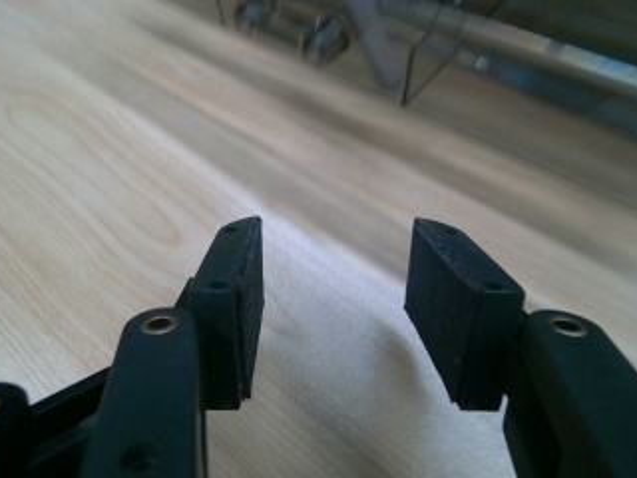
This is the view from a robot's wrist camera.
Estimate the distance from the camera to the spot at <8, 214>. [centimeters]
13.6

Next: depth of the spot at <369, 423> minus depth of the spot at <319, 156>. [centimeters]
-5.2

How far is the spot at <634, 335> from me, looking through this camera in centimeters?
11.6

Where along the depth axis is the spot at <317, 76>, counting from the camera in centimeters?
18.1

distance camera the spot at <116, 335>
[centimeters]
11.3

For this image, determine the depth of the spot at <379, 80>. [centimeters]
18.0

